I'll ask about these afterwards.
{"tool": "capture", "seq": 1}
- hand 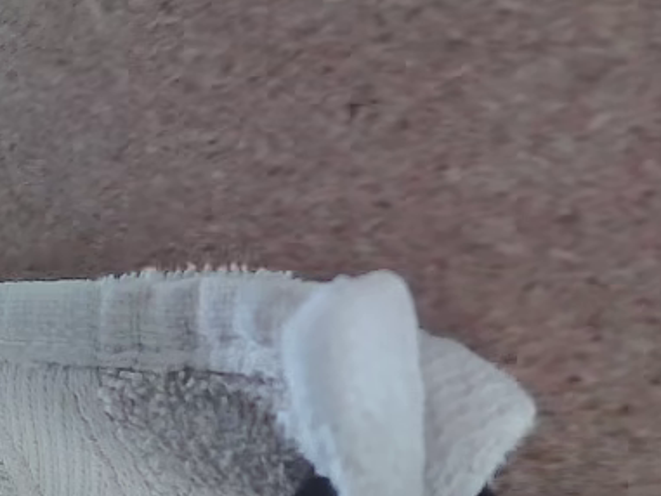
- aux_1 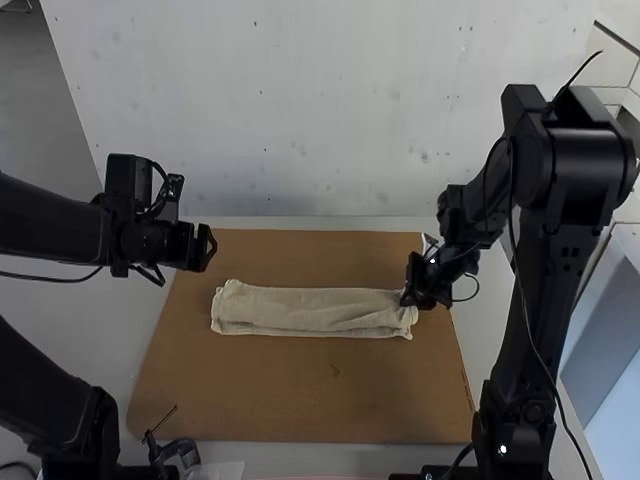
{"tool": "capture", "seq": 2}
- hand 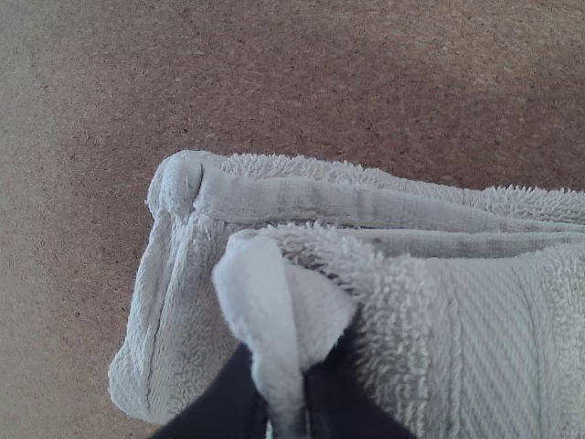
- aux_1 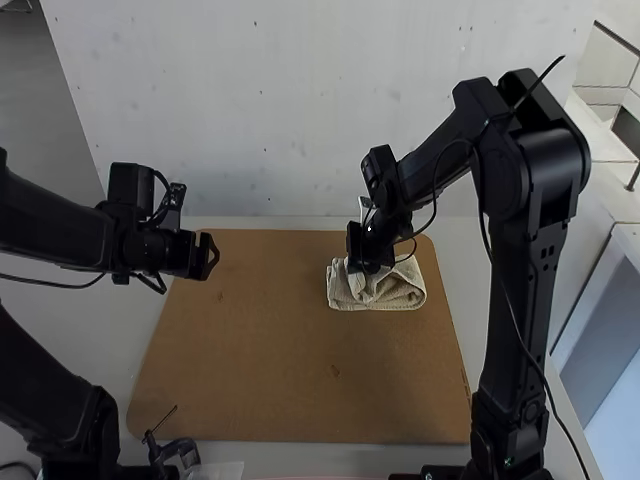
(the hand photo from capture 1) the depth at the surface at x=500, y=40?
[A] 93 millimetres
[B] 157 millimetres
[A] 93 millimetres
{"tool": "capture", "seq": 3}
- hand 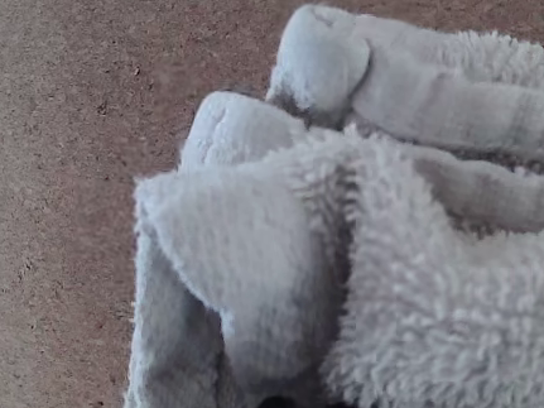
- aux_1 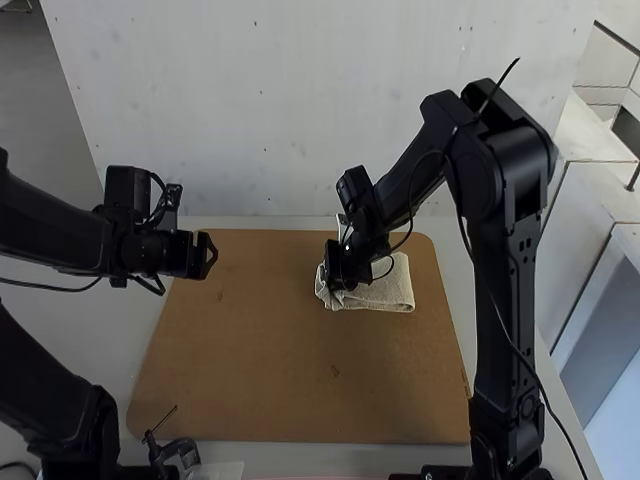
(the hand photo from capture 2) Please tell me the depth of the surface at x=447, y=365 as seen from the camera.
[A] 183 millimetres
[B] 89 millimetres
[B] 89 millimetres
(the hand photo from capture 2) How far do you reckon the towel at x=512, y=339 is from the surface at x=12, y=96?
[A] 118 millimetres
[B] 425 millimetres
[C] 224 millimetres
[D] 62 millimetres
[C] 224 millimetres
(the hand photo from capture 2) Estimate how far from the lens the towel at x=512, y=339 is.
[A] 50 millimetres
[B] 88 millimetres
[B] 88 millimetres
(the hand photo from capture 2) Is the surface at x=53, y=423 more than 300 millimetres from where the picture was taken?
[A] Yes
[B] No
[B] No
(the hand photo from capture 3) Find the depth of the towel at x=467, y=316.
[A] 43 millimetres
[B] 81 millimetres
[B] 81 millimetres
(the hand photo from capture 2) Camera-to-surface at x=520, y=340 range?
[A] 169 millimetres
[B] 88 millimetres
[B] 88 millimetres
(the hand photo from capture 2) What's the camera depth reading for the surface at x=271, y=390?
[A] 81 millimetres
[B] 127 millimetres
[A] 81 millimetres
